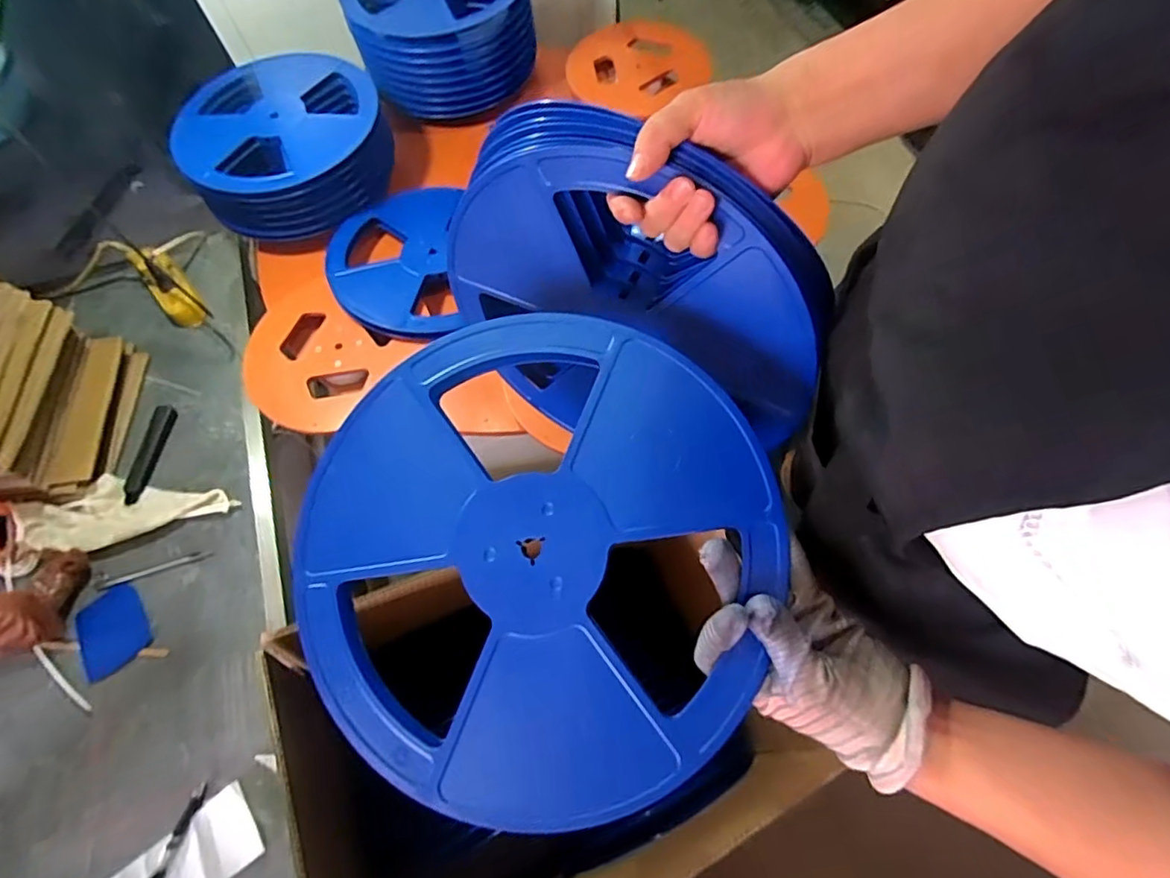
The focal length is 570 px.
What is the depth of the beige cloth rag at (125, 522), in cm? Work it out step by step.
Edges: (28, 545), (222, 489)
True size ≈ 28.2 cm
Apparent size = √((222 - 28)² + (545 - 489)²) = 202 px
Depth = focal length × true size / apparent size = 570 × 28.2 / 202 = 79.6 cm
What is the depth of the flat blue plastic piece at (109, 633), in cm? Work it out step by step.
Edges: (78, 652), (149, 617)
True size ≈ 10.3 cm
Apparent size = √((149 - 78)² + (652 - 617)²) = 79 px
Depth = focal length × true size / apparent size = 570 × 10.3 / 79 = 74.3 cm
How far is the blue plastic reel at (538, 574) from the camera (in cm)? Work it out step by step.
Edges: (538, 313), (538, 833)
True size ≈ 34.0 cm
Apparent size = 833 - 313 = 520 px
Depth = focal length × true size / apparent size = 570 × 34.0 / 520 = 37.3 cm
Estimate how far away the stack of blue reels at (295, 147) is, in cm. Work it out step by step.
Edges: (168, 147), (395, 148)
True size ≈ 36.4 cm
Apparent size = √((395 - 168)² + (148 - 147)²) = 227 px
Depth = focal length × true size / apparent size = 570 × 36.4 / 227 = 91.4 cm
